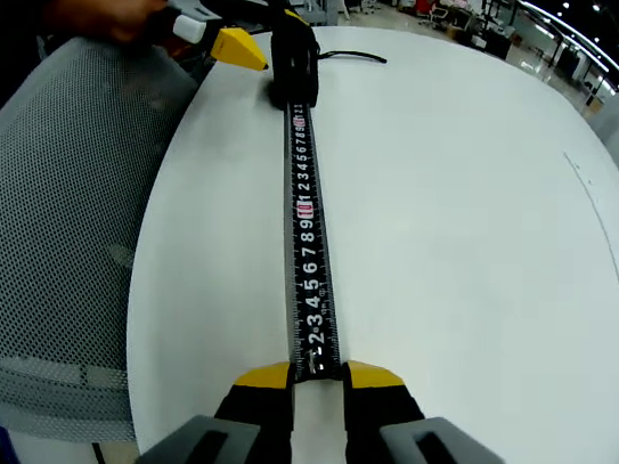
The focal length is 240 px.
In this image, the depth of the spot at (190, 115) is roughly 24.9 centimetres.
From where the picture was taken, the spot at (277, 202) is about 17.7 centimetres away.
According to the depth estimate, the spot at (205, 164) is 20.2 centimetres from the camera.
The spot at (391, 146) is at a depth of 20.1 centimetres.
